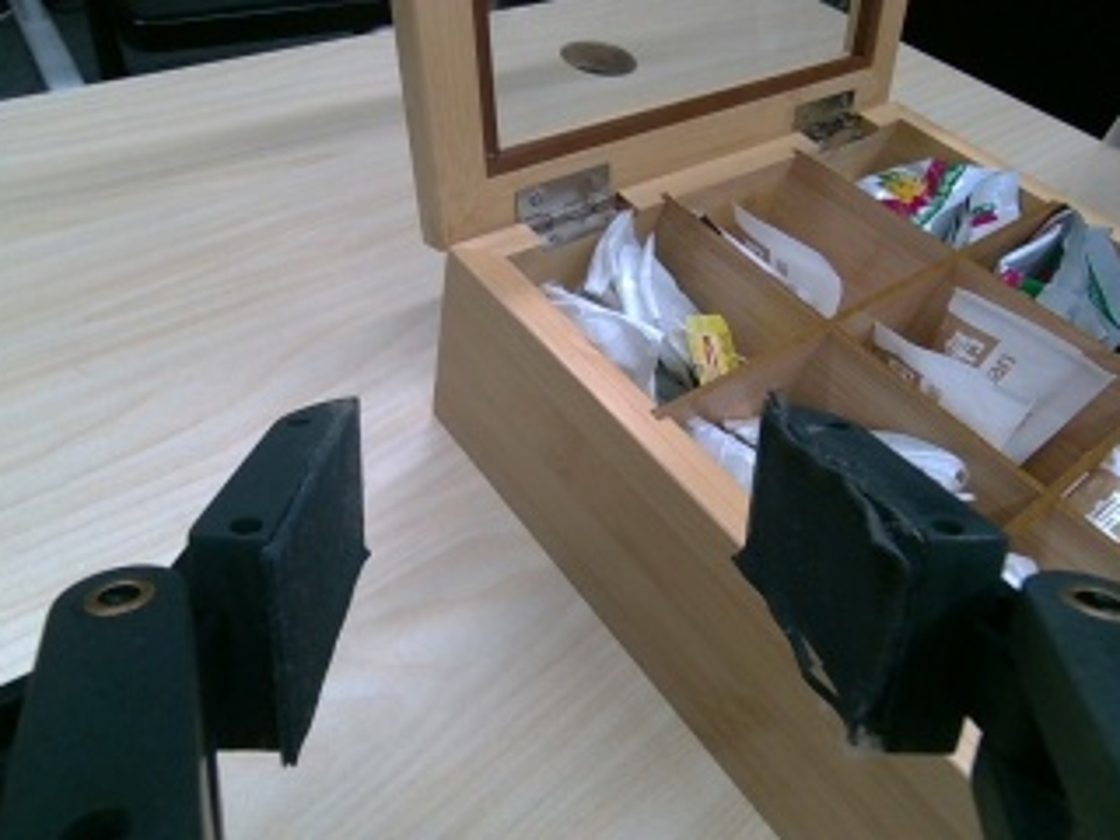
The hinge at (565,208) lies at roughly 9.4 in from the camera.
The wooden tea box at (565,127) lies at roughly 9.3 in from the camera.
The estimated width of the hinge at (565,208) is 0.8 in.
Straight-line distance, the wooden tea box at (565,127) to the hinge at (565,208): 1.0 in.
